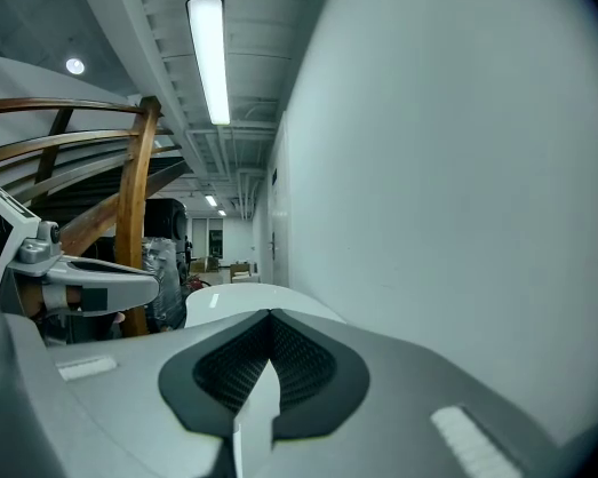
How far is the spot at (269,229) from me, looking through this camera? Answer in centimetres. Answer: 217.4 cm
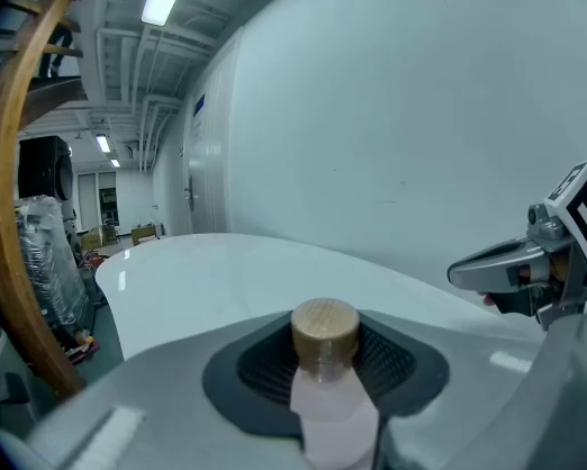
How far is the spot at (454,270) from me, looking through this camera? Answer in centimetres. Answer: 13.6 cm
